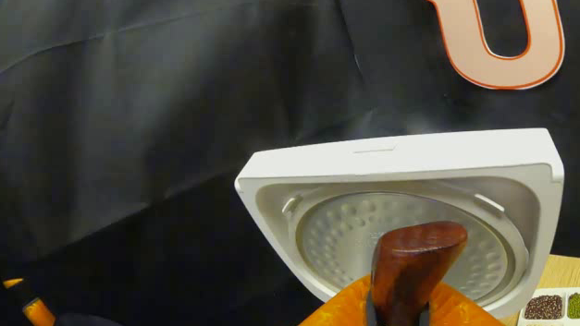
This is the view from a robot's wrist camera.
Input: Let me know the depth of the point at (218, 295).
1. 243 centimetres
2. 71 centimetres
3. 131 centimetres
Output: 2.
Input: Distance from camera: which is greater, the point at (408, 255) or the point at (369, 225)?
1. the point at (369, 225)
2. the point at (408, 255)
Output: 1.
Input: Looking at this photo, what's the depth of the point at (495, 178)?
1. 26 centimetres
2. 13 centimetres
Output: 2.
Input: For this image, determine the depth of the point at (510, 181).
1. 25 centimetres
2. 49 centimetres
3. 13 centimetres
Output: 3.
Input: Q: distance between the point at (419, 6) and the point at (372, 34)?
1. 22 centimetres
2. 7 centimetres
3. 4 centimetres
4. 13 centimetres
Output: 1.
Input: Please identify which of the point at (419, 6) and the point at (372, 34) is nearest the camera.
1. the point at (419, 6)
2. the point at (372, 34)
Output: 1.
Input: Checking: how far is the point at (495, 178) from the point at (408, 255)?
1. 21 centimetres
2. 2 centimetres
3. 9 centimetres
4. 4 centimetres
Output: 3.
